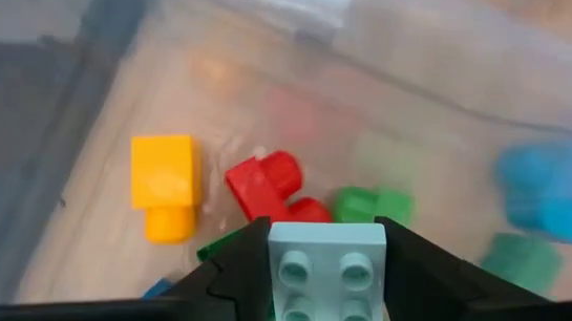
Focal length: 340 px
Of the two, the pale teal block located at [326, 281] and point [25, 225], which is closest to the camera?
pale teal block located at [326, 281]
What's the camera's distance to point [500, 89] in metres?
0.233
Farther one, point [229, 268] or point [416, 126]?
point [416, 126]
Given point [452, 265] and point [284, 144], return the one farther from the camera.
point [284, 144]
